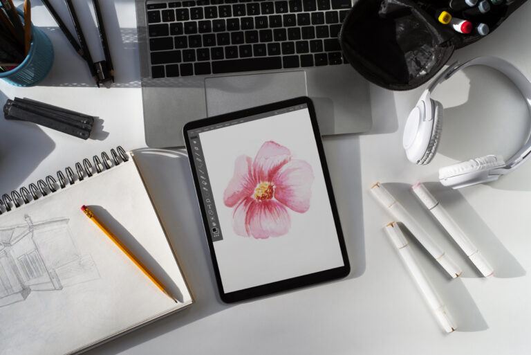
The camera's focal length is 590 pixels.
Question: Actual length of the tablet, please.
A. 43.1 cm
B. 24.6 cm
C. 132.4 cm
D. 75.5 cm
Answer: B

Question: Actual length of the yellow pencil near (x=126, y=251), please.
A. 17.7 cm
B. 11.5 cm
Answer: A

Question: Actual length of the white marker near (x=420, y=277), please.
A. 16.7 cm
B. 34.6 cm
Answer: A

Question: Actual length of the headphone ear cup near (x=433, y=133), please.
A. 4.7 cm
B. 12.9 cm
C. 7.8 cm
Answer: C

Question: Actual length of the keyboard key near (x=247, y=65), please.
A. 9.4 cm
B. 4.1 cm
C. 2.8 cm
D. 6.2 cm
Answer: A

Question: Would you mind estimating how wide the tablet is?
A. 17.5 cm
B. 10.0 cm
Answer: A

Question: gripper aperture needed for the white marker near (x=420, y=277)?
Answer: 1.5 cm

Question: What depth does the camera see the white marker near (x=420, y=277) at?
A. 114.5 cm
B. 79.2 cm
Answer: B

